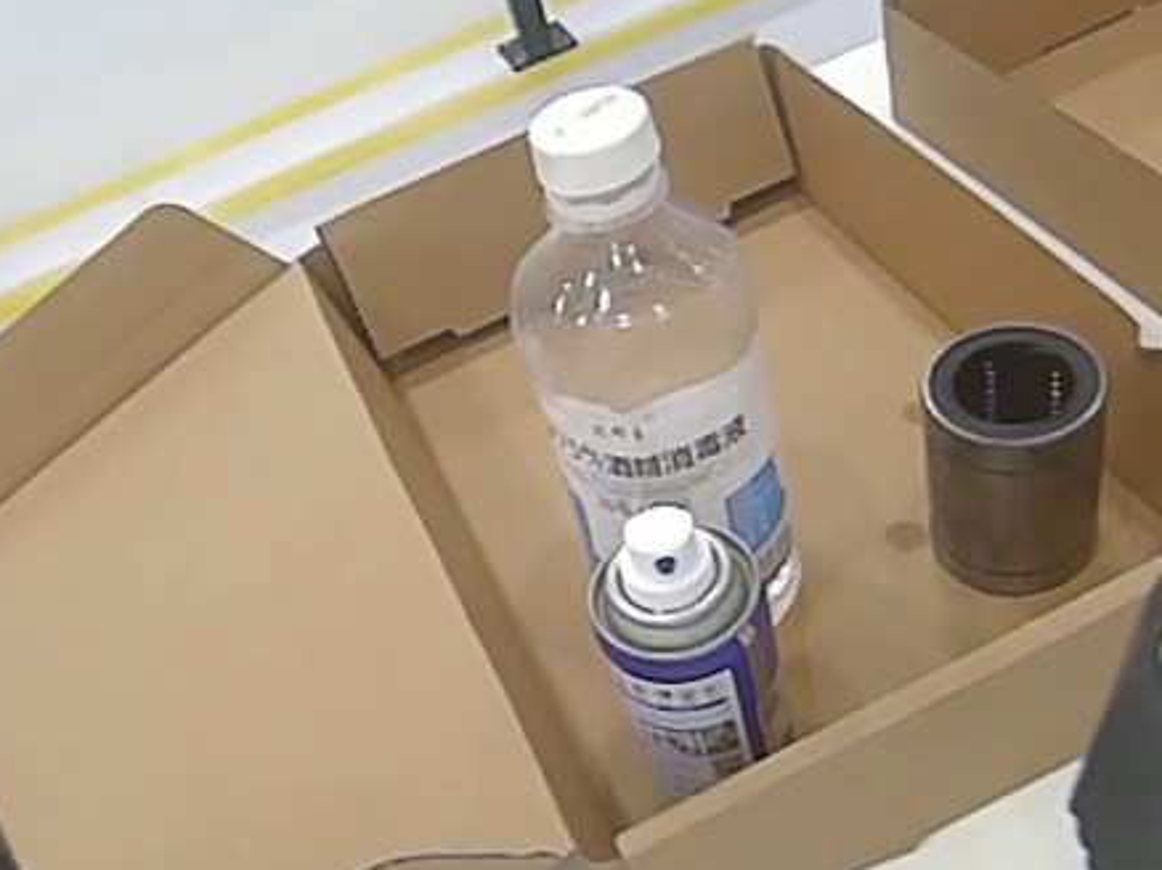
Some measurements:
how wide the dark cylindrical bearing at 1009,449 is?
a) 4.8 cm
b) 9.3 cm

a)

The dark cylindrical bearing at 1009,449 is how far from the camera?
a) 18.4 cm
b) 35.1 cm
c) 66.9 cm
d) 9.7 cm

b)

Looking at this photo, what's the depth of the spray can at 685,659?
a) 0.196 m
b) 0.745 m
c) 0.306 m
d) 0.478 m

c)

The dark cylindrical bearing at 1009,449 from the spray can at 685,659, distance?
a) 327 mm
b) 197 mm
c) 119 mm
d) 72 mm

c)

